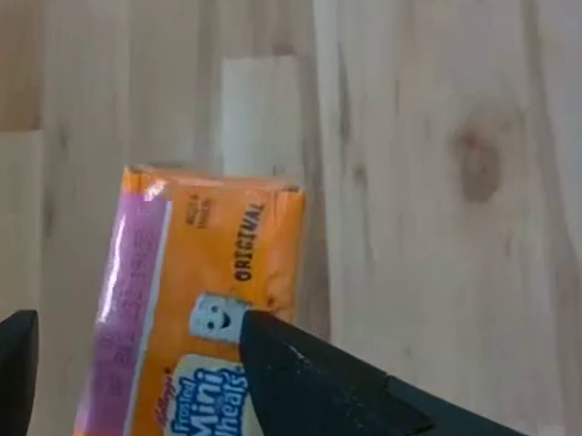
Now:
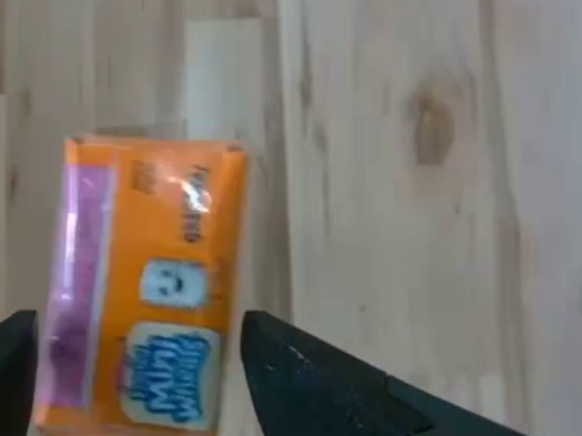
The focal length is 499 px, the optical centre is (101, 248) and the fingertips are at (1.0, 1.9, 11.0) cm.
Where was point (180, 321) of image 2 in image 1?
[226, 356]
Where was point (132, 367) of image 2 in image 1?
[176, 400]
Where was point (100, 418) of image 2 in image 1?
out of view
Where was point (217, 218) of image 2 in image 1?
[270, 257]
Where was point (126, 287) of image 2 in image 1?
[175, 319]
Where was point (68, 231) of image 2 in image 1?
[118, 259]
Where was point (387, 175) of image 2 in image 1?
[433, 212]
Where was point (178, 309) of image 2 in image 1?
[225, 344]
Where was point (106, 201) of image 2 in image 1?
[160, 233]
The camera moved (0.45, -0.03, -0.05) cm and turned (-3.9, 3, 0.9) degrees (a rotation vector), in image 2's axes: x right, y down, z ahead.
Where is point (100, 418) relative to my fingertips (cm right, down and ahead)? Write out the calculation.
Same point in image 1: out of view, so can't triangulate
Depth ≈ 10.9 cm
Right of the camera = (x − centre x) × depth / focal length = (100 − 101) × 10.9 / 499 = 0.0 cm
Down from the camera = (y − centre y) × depth / focal length = (418 − 248) × 10.9 / 499 = 3.7 cm
Offset = (right, down, depth) − fingertips = (0.0, 3.7, 10.9) − (1.0, 1.9, 11.0) = (-1.0, 1.8, -0.1) cm
Would the fingertips close on that exact spot? maybe
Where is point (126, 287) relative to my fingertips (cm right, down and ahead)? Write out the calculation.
Same point in image 1: (175, 319)
Lens distortion: small
Corrected for the turn = (175, 319) rotated by (3.9, -3, -0.9) degrees = (149, 283)
Disparity in x = 149 − 126 = 23 px
Pixels from centre = 149 − 101 = 48 px
Depth = (focal length × move right − pixels from centre × move ahead) / disparity = (499 × 0.45 − 48 × (-0.05)) / 23 = (224.55 − (-2.4)) / 23 = 226.95 / 23 = 9.9 cm
Right of the camera = (x − centre x) × depth / focal length = (126 − 101) × 9.9 / 499 = 0.5 cm
Down from the camera = (y − centre y) × depth / focal length = (287 − 248) × 9.9 / 499 = 0.8 cm
Offset = (right, down, depth) − fingertips = (0.5, 0.8, 9.9) − (1.0, 1.9, 11.0) = (-0.5, -1.1, -1.1) cm
Would the fingertips close on that exact spot? maybe
